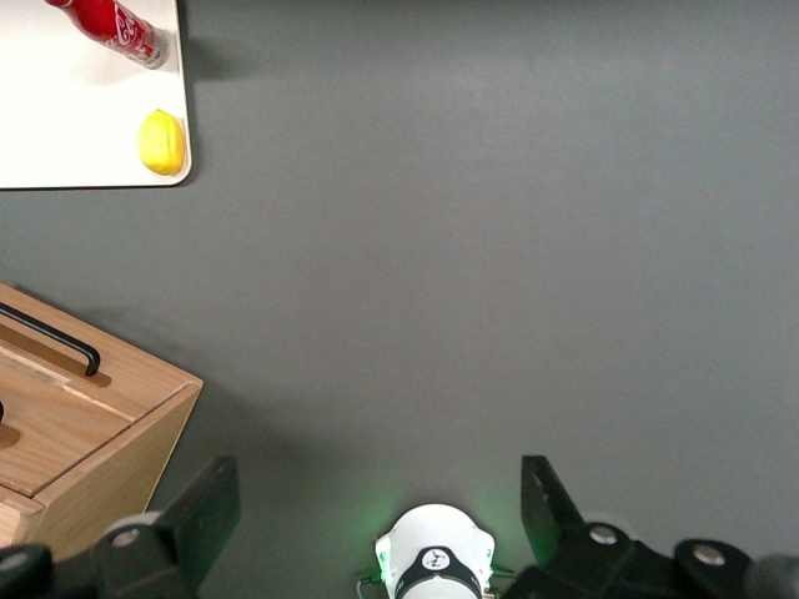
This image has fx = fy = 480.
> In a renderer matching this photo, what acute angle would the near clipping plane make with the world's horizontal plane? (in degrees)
11°
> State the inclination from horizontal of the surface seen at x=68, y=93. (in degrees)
1°
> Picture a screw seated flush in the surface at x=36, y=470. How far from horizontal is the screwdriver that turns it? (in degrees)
3°
